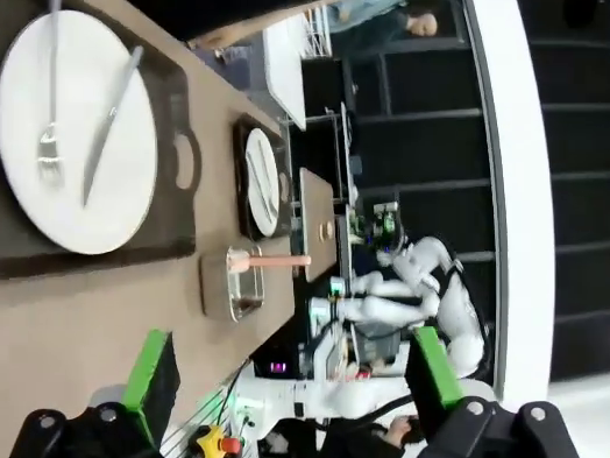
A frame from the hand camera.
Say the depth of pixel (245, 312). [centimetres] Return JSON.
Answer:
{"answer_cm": 73.9}
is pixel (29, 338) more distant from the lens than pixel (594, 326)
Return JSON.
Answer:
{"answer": false}
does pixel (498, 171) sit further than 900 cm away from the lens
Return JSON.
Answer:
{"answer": false}
